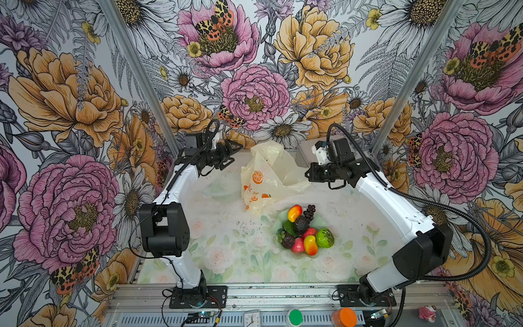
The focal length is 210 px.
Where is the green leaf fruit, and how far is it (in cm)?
(289, 226), 86.4 cm
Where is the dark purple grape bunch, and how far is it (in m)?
(309, 213), 0.905 m
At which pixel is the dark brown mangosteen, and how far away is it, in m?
(288, 241), 0.808 m
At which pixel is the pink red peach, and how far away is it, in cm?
(298, 246), 81.4 cm
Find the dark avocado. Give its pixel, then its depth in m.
(302, 223), 0.830 m
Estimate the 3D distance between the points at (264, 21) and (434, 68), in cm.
71.0
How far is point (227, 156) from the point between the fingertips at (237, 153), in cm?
10.1
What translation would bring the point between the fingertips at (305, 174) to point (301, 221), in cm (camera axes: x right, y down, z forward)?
-1.4, 18.7, 1.7
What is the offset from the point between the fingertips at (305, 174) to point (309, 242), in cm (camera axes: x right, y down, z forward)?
0.9, 25.8, -3.0
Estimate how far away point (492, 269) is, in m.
0.626
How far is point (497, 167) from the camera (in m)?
0.614
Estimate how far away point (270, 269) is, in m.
0.819
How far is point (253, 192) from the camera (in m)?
0.892
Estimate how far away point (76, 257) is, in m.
0.614
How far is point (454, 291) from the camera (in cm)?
74.7
